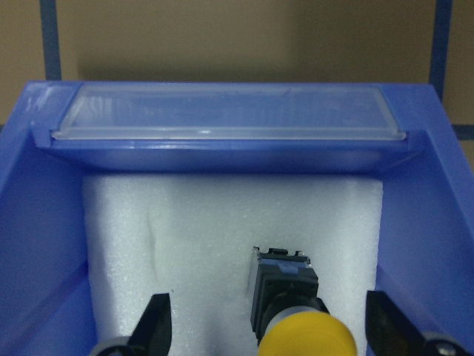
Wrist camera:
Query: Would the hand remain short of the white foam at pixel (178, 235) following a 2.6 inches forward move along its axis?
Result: No.
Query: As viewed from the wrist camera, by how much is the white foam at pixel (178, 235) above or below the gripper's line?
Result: Up: 0.8 inches.
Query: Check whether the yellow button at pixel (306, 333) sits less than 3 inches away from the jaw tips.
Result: Yes.
